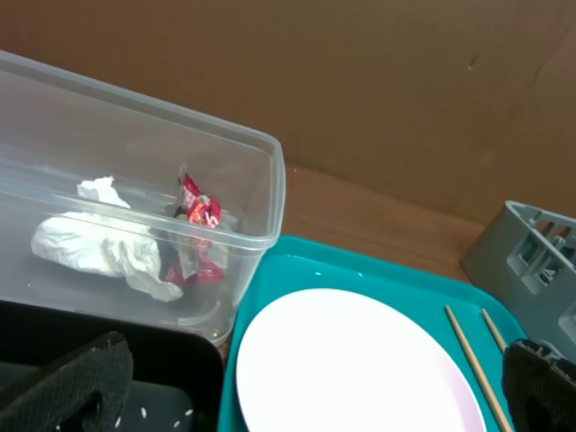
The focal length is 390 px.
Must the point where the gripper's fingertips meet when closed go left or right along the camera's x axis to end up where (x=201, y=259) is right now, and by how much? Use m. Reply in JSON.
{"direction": "left", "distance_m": 0.063}

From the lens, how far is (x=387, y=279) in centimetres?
42.2

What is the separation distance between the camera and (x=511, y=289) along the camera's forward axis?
42.7 cm

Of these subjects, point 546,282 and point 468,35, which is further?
point 468,35

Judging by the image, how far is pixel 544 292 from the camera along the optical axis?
389mm

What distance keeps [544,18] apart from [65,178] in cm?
61.0

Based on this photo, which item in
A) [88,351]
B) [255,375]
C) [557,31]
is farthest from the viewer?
[557,31]

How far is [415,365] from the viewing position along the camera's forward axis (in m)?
0.317

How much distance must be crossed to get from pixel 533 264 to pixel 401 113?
280 mm

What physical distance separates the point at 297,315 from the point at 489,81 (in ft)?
1.477

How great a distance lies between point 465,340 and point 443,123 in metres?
0.337

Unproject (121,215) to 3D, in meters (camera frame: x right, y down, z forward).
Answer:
(-0.095, 0.000, 0.232)

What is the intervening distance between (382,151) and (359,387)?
0.400m

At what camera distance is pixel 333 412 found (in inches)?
10.37

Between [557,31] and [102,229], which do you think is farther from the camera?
[557,31]

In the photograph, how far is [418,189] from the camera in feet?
2.071

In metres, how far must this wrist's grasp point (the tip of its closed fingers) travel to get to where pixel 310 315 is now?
0.234

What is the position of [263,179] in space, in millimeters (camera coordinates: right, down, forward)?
(-22, -34, 370)

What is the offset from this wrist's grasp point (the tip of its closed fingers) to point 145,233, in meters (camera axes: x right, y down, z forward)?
(-0.091, -0.024, 0.145)

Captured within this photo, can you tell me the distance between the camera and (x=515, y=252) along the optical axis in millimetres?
439

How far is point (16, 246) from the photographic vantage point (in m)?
0.299

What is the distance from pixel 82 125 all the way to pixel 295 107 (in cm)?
29.2

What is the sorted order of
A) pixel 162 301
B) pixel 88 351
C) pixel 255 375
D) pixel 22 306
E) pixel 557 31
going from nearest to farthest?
pixel 88 351
pixel 22 306
pixel 255 375
pixel 162 301
pixel 557 31

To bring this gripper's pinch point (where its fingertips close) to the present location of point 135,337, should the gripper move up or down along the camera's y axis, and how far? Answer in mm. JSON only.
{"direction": "down", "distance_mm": 37}

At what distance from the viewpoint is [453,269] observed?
0.499m

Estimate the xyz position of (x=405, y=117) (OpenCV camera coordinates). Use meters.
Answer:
(0.175, -0.148, 0.571)

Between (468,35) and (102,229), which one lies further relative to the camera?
(468,35)
